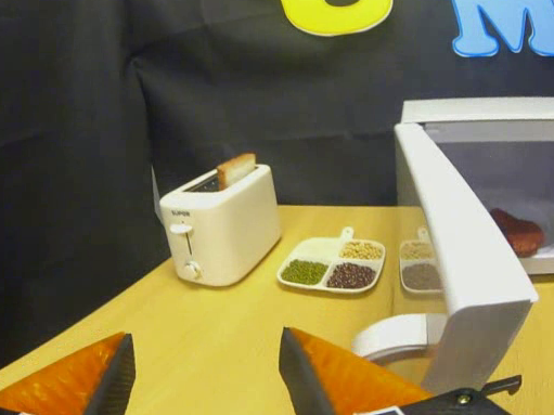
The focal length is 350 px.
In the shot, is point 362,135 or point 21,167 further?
point 362,135

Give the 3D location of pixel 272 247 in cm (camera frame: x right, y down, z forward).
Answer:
(-0.7, 8.4, 65.0)

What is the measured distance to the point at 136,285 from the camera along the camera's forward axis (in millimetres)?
564

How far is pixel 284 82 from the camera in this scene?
31.49 inches

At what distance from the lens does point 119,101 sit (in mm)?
817

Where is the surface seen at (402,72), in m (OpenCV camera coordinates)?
(0.298, -0.340, 0.714)

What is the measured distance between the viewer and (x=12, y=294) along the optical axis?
60.4cm

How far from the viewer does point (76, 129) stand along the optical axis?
0.719 metres

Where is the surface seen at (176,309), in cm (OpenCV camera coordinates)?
(-14.2, 17.3, 48.4)

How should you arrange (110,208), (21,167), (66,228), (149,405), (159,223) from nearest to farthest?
(149,405) < (21,167) < (66,228) < (110,208) < (159,223)

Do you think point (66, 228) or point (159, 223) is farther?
point (159, 223)

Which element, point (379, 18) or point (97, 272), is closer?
point (379, 18)

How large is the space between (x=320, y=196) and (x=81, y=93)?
650mm

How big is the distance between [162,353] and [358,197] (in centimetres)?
60.5

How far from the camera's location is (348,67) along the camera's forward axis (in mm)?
748

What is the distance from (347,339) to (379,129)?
562 millimetres

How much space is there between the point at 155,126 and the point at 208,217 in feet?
1.873

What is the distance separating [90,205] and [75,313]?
1.061 ft

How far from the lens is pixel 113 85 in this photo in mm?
788

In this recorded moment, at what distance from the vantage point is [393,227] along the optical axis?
66.6 centimetres

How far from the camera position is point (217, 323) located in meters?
0.446

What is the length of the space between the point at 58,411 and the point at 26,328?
2.632 feet

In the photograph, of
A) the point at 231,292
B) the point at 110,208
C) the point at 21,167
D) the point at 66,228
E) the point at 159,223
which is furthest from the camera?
the point at 159,223
